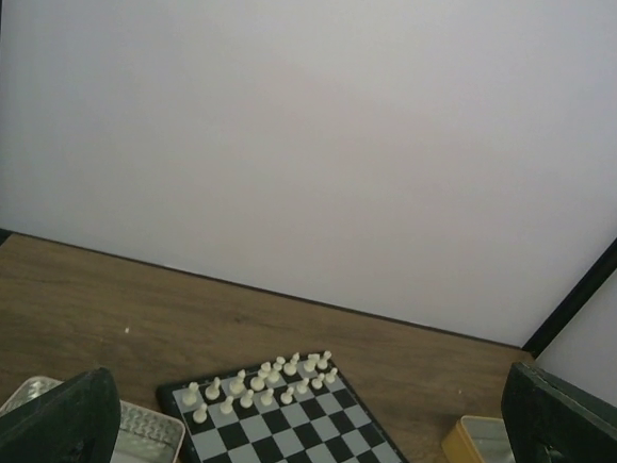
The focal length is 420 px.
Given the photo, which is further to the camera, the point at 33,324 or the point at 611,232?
the point at 611,232

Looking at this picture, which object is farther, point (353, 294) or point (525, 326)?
point (525, 326)

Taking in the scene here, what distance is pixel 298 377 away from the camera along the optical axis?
0.616 meters

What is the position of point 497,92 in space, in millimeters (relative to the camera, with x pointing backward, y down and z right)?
(-703, -235, 318)

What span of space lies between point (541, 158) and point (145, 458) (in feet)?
2.631

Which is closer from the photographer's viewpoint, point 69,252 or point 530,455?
point 530,455

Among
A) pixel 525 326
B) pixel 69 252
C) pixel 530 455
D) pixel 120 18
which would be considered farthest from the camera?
pixel 525 326

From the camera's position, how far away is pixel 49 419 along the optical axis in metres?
0.071

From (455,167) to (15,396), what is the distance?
72.1 cm

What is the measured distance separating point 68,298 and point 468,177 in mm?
699

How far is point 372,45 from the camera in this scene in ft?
2.084

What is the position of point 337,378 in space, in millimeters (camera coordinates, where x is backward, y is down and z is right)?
(-647, 230, 45)

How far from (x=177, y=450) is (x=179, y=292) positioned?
12.39 inches

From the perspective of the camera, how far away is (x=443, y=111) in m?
0.706

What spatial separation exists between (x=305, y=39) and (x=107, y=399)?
61.7cm

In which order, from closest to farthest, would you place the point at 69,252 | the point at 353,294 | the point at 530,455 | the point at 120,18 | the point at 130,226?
the point at 530,455 → the point at 120,18 → the point at 69,252 → the point at 130,226 → the point at 353,294

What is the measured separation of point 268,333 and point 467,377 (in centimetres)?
41.5

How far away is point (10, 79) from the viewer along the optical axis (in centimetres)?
58.5

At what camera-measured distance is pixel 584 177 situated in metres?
0.821

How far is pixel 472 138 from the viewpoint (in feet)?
2.429

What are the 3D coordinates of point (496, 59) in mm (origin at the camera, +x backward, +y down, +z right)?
(-675, -279, 303)

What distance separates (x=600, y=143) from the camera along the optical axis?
0.786 metres

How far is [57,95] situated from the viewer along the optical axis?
1.981 feet
